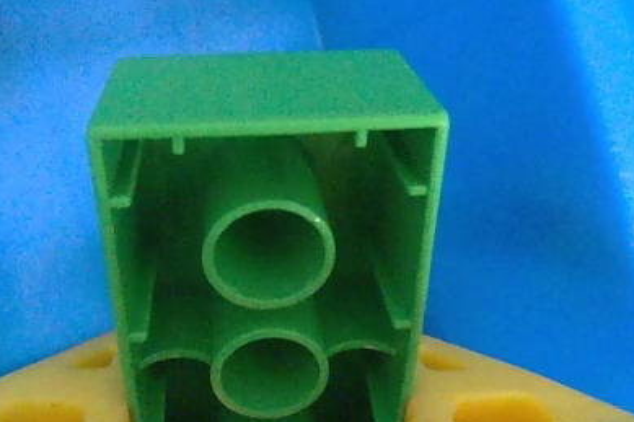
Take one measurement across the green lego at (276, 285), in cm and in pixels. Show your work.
True size ≈ 3.2 cm
Edge pixels: (111, 285), (426, 285)
Size in pixels = 426 − 111 = 315 px
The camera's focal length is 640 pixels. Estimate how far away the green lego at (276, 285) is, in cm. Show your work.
Distance from the camera = focal length × true size / size in pixels = 640 × 3.2 / 315 = 6.5 cm
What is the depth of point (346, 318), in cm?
7.7
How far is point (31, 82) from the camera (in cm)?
18.5
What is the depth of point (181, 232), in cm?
7.8
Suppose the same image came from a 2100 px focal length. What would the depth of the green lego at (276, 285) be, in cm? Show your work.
Distance from the camera = focal length × true size / size in pixels = 2100 × 3.2 / 315 = 21.3 cm
